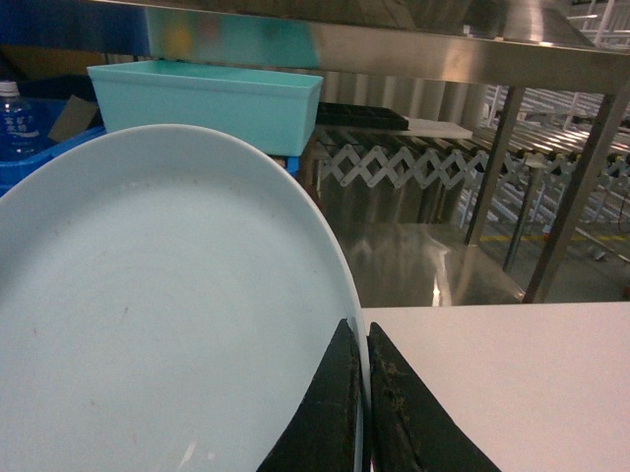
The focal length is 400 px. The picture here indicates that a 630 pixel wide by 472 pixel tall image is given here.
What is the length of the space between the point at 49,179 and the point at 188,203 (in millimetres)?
51

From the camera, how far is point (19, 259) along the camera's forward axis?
14.4 cm

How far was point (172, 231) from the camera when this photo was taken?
13.9cm

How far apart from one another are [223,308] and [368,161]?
1.475 metres

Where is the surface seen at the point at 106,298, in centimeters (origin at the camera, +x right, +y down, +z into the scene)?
(-7.5, 1.9, 13.9)

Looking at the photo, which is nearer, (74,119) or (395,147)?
(74,119)

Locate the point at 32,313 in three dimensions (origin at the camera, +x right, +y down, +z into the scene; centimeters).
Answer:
(-10.2, 2.5, 14.0)

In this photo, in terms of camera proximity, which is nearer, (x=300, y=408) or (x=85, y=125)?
(x=300, y=408)

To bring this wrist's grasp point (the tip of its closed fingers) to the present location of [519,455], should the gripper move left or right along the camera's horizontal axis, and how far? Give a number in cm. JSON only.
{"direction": "right", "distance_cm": 20.0}

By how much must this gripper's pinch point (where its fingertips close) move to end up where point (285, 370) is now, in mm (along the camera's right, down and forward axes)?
(-18, 12, 9)

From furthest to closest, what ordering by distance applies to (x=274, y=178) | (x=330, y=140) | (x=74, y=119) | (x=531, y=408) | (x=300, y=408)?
1. (x=330, y=140)
2. (x=74, y=119)
3. (x=531, y=408)
4. (x=274, y=178)
5. (x=300, y=408)

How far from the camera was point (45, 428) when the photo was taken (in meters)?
0.123

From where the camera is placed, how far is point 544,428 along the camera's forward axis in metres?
0.444

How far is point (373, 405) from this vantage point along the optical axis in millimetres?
82

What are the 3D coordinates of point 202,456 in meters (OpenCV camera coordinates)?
(-0.032, 0.059, 0.108)

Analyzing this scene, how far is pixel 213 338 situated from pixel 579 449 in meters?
0.473

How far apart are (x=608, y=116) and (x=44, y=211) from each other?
1151mm

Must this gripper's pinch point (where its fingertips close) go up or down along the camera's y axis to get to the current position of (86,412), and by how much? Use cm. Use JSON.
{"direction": "down", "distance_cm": 3.0}

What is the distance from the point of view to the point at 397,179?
1.613 metres

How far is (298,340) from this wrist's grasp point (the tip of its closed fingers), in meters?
0.018

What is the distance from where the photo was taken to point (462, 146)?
5.646 ft

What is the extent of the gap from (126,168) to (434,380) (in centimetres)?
46.0

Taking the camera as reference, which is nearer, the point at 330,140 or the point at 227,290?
the point at 227,290

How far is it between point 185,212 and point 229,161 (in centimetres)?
2.7

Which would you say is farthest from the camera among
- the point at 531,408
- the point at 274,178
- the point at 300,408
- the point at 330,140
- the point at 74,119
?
the point at 330,140

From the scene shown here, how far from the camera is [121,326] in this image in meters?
0.133

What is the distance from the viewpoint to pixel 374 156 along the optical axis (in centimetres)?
154.3
